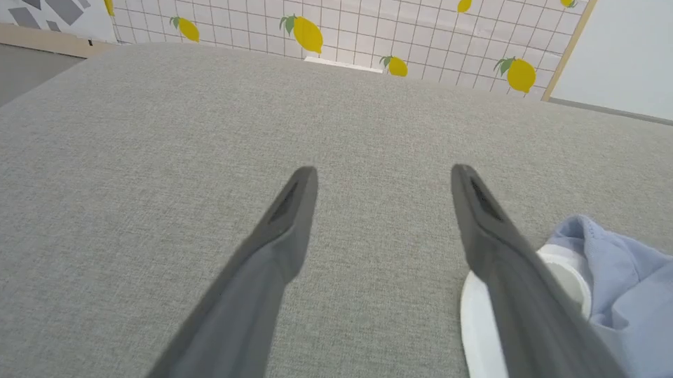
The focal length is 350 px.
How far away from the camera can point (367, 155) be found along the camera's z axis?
28.4 centimetres

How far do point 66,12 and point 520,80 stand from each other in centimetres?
127.6

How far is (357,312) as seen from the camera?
19.5cm

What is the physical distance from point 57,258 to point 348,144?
0.668ft

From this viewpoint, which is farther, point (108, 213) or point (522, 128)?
point (522, 128)

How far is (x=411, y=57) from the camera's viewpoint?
0.86m

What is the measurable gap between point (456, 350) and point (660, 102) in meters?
1.31

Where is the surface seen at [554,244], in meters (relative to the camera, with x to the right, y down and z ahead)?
(0.145, 0.038, 0.216)

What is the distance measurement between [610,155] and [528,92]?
64.1cm

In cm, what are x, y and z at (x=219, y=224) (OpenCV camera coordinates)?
(-7.4, 2.2, 23.0)

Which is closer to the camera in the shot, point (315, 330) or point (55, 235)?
point (315, 330)

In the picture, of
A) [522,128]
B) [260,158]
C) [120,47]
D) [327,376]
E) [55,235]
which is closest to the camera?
[327,376]

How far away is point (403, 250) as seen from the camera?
0.22 metres

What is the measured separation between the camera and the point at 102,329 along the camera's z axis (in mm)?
185

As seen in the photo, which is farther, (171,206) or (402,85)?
(402,85)

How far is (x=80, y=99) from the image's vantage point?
1.080 ft

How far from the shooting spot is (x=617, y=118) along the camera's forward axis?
39.6cm

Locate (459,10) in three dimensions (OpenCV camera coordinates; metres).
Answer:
(0.297, -0.433, 0.761)

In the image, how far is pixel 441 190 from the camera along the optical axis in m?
0.26

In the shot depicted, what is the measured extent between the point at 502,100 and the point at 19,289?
1.491ft

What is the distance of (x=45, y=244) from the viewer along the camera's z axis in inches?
8.51

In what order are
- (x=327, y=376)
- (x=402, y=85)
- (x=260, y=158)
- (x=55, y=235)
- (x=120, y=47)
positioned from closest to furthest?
(x=327, y=376), (x=55, y=235), (x=260, y=158), (x=402, y=85), (x=120, y=47)

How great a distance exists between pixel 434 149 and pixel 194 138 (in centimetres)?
20.3
